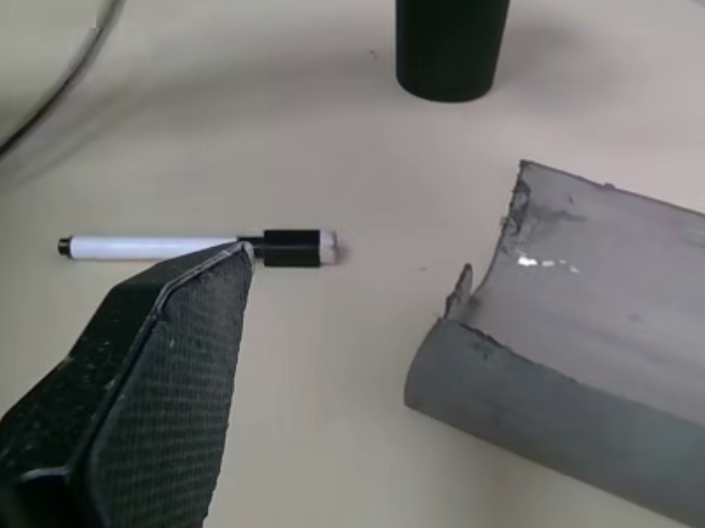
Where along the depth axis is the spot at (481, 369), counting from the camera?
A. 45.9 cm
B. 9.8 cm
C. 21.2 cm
C
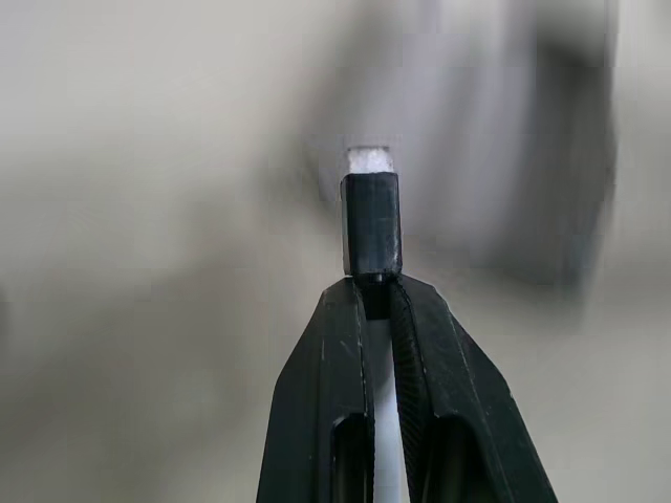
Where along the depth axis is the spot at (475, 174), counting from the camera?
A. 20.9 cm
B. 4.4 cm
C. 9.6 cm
A
